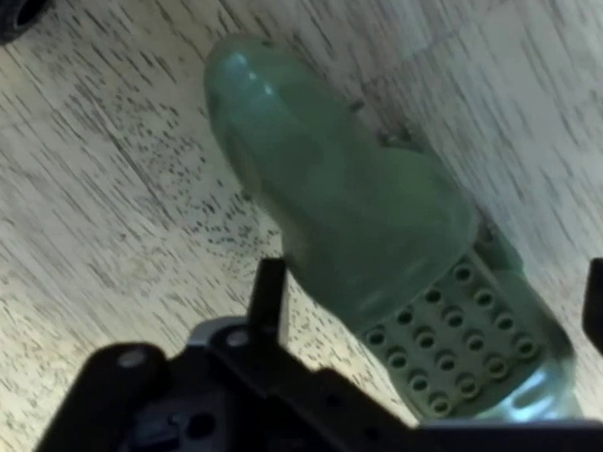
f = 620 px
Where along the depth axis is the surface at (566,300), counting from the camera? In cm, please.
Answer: Around 18.9 centimetres.
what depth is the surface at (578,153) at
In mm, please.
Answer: The surface at (578,153) sits about 174 millimetres away.
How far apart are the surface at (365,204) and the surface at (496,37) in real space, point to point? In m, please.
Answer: Estimated: 0.073 metres.
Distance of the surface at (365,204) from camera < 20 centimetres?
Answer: yep
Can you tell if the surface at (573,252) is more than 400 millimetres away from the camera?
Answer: nope
